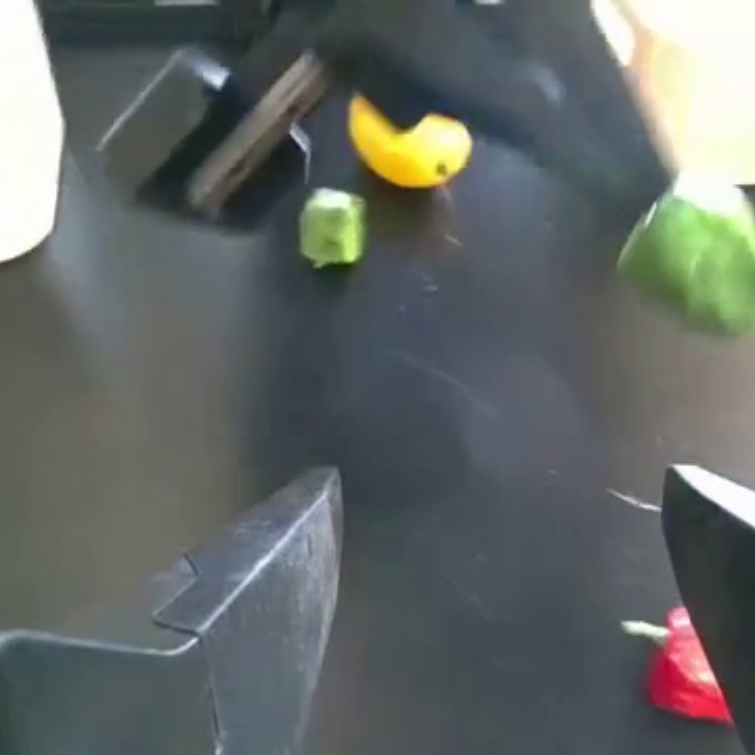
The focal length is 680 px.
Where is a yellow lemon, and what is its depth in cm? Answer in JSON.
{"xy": [418, 158], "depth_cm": 31.9}
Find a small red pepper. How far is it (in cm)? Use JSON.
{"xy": [682, 682], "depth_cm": 18.8}
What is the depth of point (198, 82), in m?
0.160
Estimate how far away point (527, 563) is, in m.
0.225
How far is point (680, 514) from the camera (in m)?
0.099
